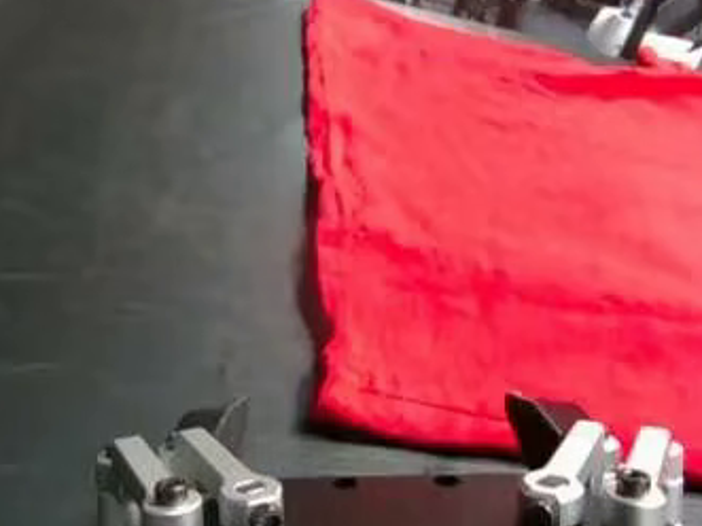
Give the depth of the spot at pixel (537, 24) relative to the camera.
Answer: 3.370 metres
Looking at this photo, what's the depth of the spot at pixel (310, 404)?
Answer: 0.240 metres
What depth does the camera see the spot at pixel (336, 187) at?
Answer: 0.341 metres
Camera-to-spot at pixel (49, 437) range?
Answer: 0.204 metres
